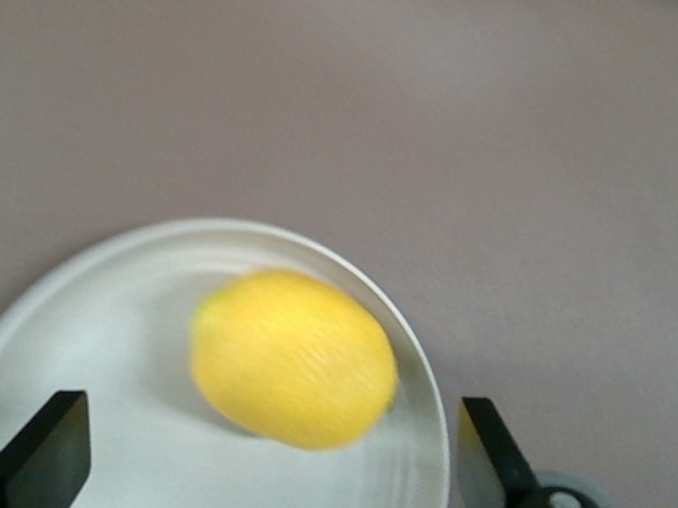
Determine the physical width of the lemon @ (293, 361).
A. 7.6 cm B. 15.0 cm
A. 7.6 cm
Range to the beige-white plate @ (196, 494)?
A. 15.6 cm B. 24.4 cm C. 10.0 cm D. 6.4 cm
B. 24.4 cm
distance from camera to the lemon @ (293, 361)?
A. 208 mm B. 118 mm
A. 208 mm
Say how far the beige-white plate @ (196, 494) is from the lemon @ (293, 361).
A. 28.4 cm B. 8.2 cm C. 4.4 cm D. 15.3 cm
B. 8.2 cm
